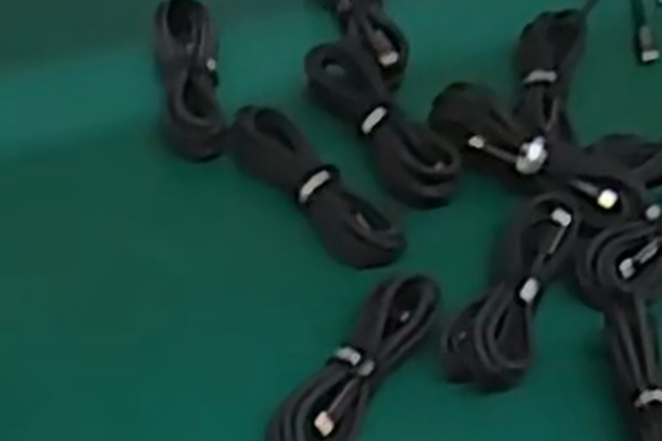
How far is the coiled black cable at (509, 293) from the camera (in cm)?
51.5
